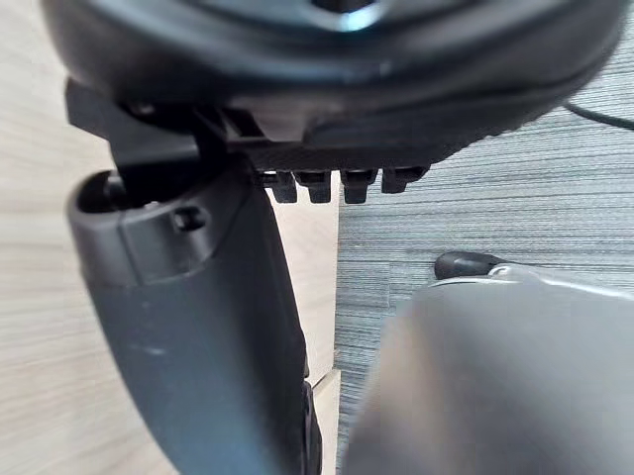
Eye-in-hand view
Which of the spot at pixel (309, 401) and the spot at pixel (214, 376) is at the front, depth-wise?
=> the spot at pixel (214, 376)
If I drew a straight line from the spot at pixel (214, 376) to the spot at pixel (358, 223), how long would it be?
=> 584 mm
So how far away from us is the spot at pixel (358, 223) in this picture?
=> 630 mm
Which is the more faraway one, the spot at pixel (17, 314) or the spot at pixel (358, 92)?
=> the spot at pixel (17, 314)
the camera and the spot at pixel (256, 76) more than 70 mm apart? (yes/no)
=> no
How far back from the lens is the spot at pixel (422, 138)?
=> 61 mm
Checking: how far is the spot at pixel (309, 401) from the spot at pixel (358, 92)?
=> 81 mm
